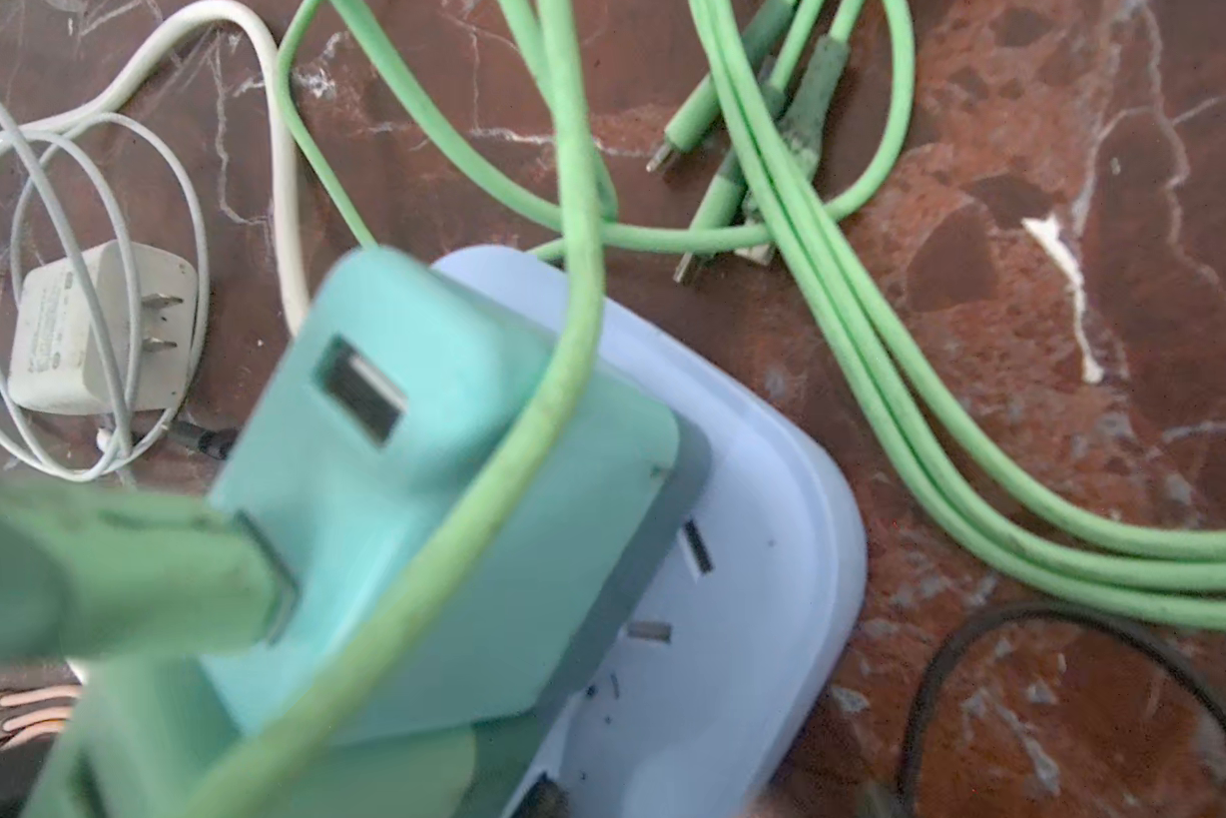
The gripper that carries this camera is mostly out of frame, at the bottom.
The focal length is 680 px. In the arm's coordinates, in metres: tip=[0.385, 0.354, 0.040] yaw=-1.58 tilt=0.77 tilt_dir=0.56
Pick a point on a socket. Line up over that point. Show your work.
Socket: at (705, 653)
Going straight down, the gripper lands at: (696, 813)
Gap right in the image ≈ 0.004 m
Gap up in the image ≈ 0.021 m
Image right, in the arm's axes = (cos(yaw), sin(yaw)) = (cos(-1.58), sin(-1.58)) = (-0.009, -1.000)
Image up, in the arm's axes = (-sin(yaw), cos(yaw)) = (1.000, -0.009)
Move = gap right · image right + gap up · image up = 0.004 · (-0.009, -1.000) + 0.021 · (1.000, -0.009) = (0.021, -0.004) m
Target = tip + move = (0.385, 0.354) + (0.021, -0.004) = (0.406, 0.350) m
Length of the move = √(0.021² + (-0.004)²) = 0.021 m
Lined up to begin with (within 0.02 m)? 0.021 ≥ 0.02, so no
